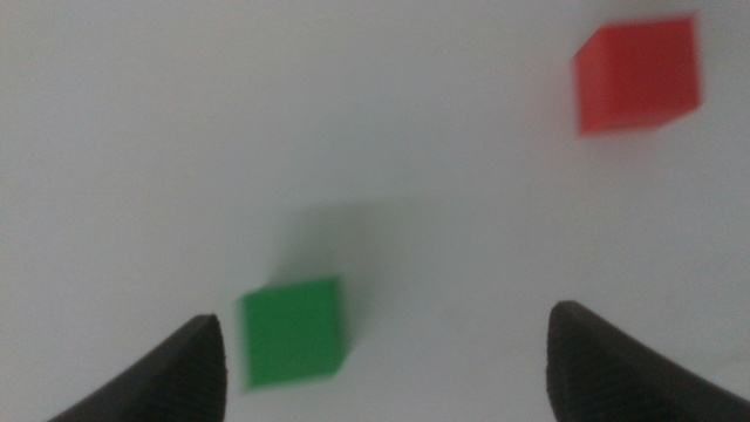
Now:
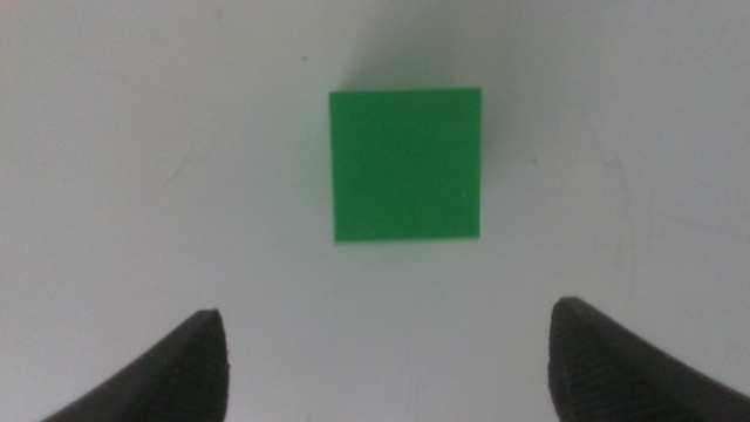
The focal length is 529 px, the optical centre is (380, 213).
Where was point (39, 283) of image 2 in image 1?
out of view
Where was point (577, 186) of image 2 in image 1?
[448, 330]
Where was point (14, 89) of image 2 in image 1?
[86, 314]
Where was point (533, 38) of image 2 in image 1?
[400, 238]
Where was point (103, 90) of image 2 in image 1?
[139, 308]
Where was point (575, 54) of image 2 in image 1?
[429, 244]
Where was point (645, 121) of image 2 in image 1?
[484, 280]
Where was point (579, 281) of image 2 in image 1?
[464, 399]
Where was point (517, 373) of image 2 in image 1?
out of view
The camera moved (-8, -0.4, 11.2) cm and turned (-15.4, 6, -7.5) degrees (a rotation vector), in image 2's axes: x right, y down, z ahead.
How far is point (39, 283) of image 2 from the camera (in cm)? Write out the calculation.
Match in image 1: out of view, so can't triangulate
Depth ≈ 22.3 cm
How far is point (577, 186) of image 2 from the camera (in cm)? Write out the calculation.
Match in image 1: (448, 330)
Lens distortion: small
Corrected for the turn = (448, 330) rotated by (15.4, -6, 7.5) degrees = (385, 190)
Disparity in x = 385 - 577 = -192 px
Pixels from centre = 385 - 380 = 5 px
Depth = (focal length × move right - pixels from centre × move ahead) / disparity = (529 × (-8) - 5 × 11.2) / (-192) = (-4232 - 56) / (-192) = -4288 / (-192) = 22.3 cm
